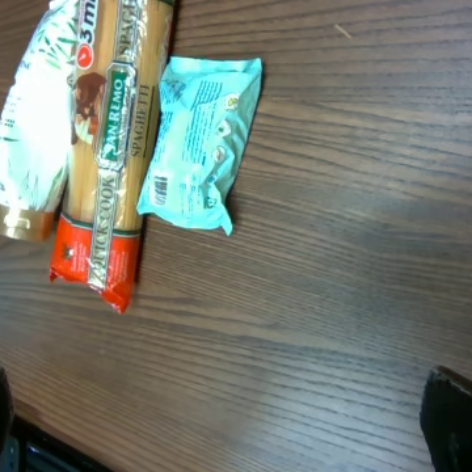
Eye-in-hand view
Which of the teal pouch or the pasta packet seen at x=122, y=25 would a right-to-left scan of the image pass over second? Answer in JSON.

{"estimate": "the pasta packet"}

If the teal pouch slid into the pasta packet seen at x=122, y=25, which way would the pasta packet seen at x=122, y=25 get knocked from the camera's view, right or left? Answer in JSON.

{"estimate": "left"}

